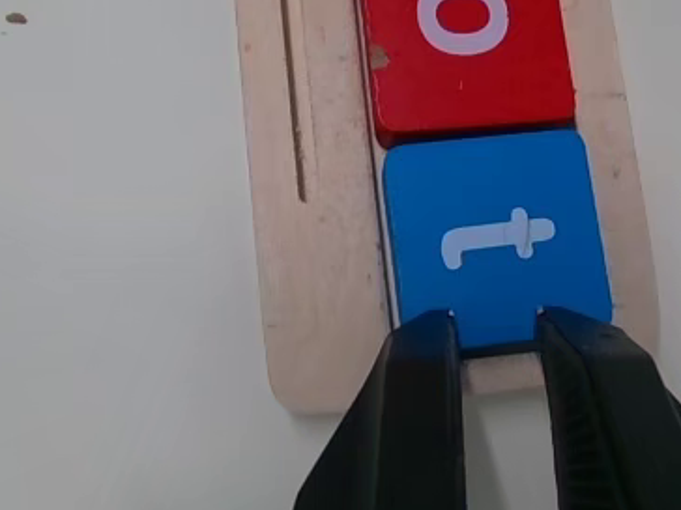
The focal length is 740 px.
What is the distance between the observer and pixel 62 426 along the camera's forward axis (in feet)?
0.401

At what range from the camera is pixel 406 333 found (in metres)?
0.088

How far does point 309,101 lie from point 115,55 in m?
0.040

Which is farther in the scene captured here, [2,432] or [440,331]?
[2,432]

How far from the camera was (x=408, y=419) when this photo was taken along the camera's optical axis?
0.070 meters

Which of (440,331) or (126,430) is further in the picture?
(126,430)

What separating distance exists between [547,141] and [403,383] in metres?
0.051

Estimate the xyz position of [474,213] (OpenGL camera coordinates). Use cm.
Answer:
(2.0, 0.6, -10.6)

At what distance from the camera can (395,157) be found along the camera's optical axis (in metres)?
0.108

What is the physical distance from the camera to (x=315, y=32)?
118 millimetres

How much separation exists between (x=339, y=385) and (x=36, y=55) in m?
0.079

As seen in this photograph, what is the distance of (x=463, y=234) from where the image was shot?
106mm

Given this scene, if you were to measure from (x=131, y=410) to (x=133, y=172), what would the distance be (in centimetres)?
3.9

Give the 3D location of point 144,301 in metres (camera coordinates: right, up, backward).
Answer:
(-0.031, -0.008, -0.124)

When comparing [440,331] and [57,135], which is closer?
[440,331]

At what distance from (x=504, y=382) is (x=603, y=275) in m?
0.021

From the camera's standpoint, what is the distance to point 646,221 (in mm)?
119

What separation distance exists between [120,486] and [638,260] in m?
0.091

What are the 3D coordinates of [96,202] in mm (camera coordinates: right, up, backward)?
(-40, 9, -128)

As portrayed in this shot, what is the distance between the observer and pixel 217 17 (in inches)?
5.19

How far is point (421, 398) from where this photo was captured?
0.073 metres
